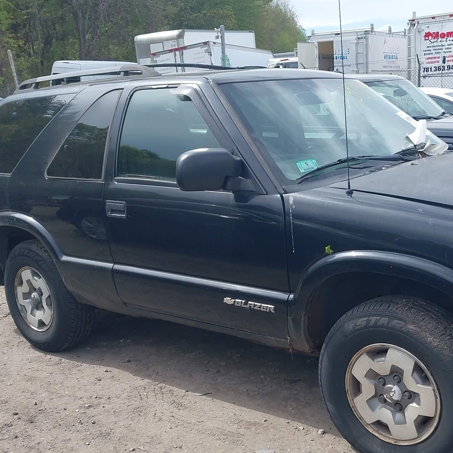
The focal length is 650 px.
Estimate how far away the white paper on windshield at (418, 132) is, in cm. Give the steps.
Endpoints: (417, 120), (417, 145)
Physical size ~ 15.3 cm
Apparent size = 145 - 120 = 25 px
Distance from the camera = focal length * physical size / apparent size = 650 * 15.3 / 25 = 397.8 cm
